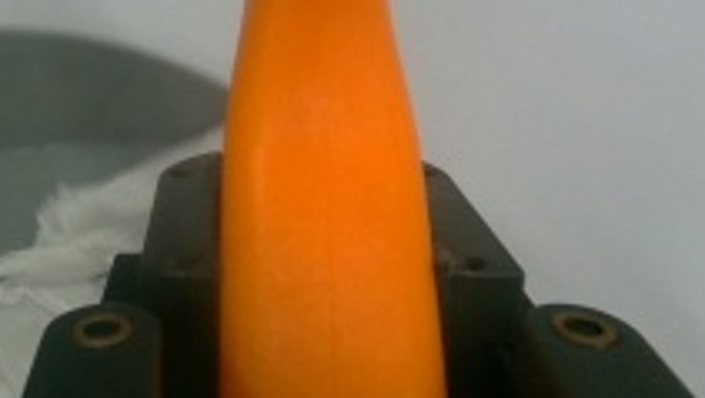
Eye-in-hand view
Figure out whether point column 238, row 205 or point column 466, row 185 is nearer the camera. Closer: point column 238, row 205
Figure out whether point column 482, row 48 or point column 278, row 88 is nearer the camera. Closer: point column 278, row 88
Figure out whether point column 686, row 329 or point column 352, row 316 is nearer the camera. Closer: point column 352, row 316
